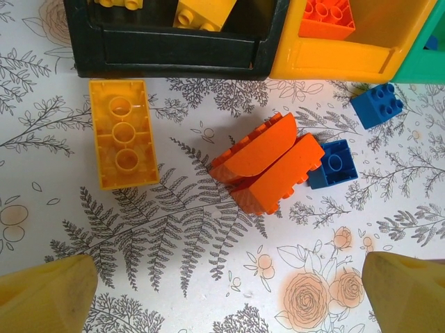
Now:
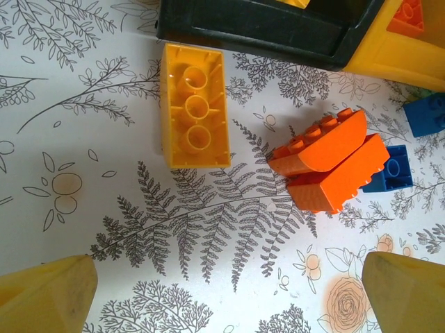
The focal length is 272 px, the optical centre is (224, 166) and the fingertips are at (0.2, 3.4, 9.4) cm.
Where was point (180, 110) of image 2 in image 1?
[109, 137]
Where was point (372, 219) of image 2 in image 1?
[326, 214]
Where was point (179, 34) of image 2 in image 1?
[98, 71]
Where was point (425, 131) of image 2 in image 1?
[374, 122]
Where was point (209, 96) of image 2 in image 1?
[136, 121]
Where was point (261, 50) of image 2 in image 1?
[180, 73]
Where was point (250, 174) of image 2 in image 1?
[192, 186]
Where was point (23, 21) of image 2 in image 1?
out of view
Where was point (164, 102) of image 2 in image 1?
[94, 132]
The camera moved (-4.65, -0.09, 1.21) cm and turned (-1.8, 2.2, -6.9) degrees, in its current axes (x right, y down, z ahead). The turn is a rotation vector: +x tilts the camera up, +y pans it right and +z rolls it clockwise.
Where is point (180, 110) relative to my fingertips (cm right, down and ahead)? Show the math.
Match in image 1: (109, 137)
Lens distortion: small
Corrected for the turn = (109, 137) rotated by (1.8, -2.2, 6.9) degrees = (101, 113)
Shift in x = 101 - 180 = -79 px
Pixels from centre = 101 - 224 = -123 px
Depth = (focal length * move right - pixels from centre * move ahead) / shift = (272 * (-4.65) - (-123) * 1.21) / (-79) = (-1264.8 - (-148.83)) / (-79) = -1115.97 / (-79) = 14.1 cm
Right of the camera = (x - centre x) * depth / focal length = (180 - 224) * 14.1 / 272 = -2.3 cm
Down from the camera = (y - centre y) * depth / focal length = (110 - 166) * 14.1 / 272 = -2.9 cm
From the fingertips = (right, down, depth) - fingertips = (-2.3, -2.9, 14.1) - (0.2, 3.4, 9.4) = (-2.5, -6.3, 4.7) cm
Between the fingers? no
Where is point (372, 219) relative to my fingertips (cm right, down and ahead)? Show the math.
Match in image 1: (326, 214)
Lens distortion: small
Corrected for the turn = (326, 214) rotated by (1.8, -2.2, 6.9) degrees = (308, 216)
Shift in x = 308 - 372 = -64 px
Pixels from centre = 308 - 224 = 84 px
Depth = (focal length * move right - pixels from centre * move ahead) / shift = (272 * (-4.65) - 84 * 1.21) / (-64) = (-1264.8 - 101.64) / (-64) = -1366.44 / (-64) = 21.4 cm
Right of the camera = (x - centre x) * depth / focal length = (372 - 224) * 21.4 / 272 = 11.6 cm
Down from the camera = (y - centre y) * depth / focal length = (219 - 166) * 21.4 / 272 = 4.2 cm
From the fingertips = (right, down, depth) - fingertips = (11.6, 4.2, 21.4) - (0.2, 3.4, 9.4) = (11.4, 0.8, 12.0) cm
Between the fingers? no
